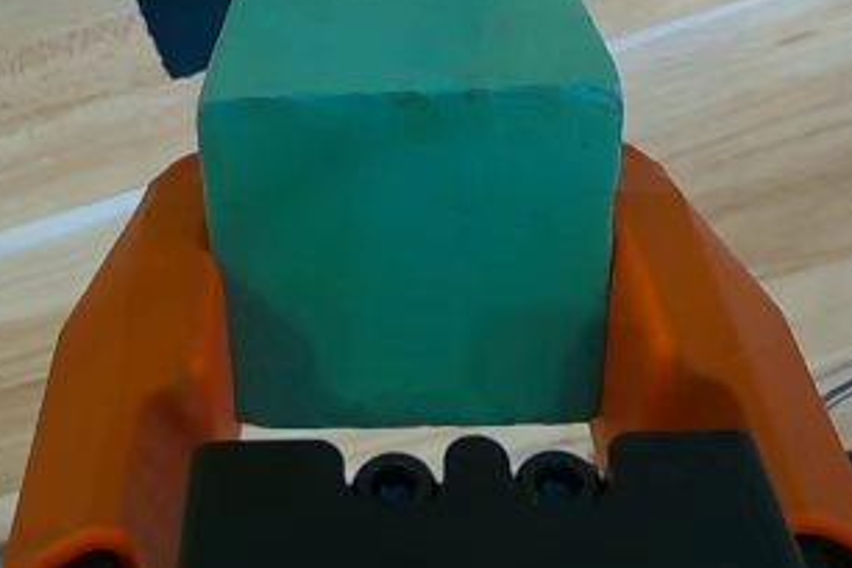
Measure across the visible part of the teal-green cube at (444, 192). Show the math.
True size ≈ 4.3 cm
Edges: (206, 199), (612, 188)
Size in the image = √((612 - 206)² + (199 - 188)²) = 406 px
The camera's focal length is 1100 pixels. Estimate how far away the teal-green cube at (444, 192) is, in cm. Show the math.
Distance from the camera = focal length · true size / size in the image = 1100 · 4.3 / 406 = 11.7 cm
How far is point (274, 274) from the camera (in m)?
0.120
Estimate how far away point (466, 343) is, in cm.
12.3
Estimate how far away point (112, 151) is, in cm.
27.9
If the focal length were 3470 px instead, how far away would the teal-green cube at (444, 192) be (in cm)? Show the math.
Distance from the camera = focal length · true size / size in the image = 3470 · 4.3 / 406 = 36.8 cm
